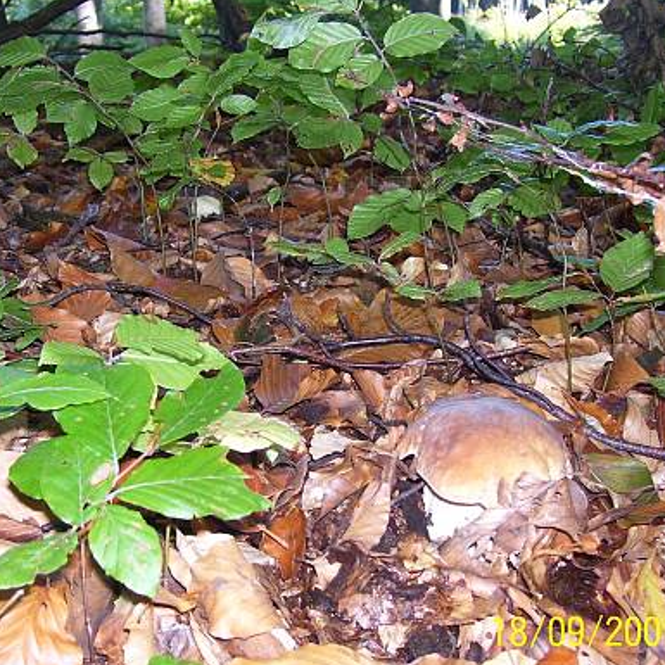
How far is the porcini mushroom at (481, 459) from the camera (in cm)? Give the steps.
Edges: (397, 454), (570, 454)
Real size: about 10.9 cm
Size in pixels = 570 - 397 = 173 px
Focal length: about 970 px
Distance from the camera = focal length * real size / size in pixels = 970 * 10.9 / 173 = 61.1 cm
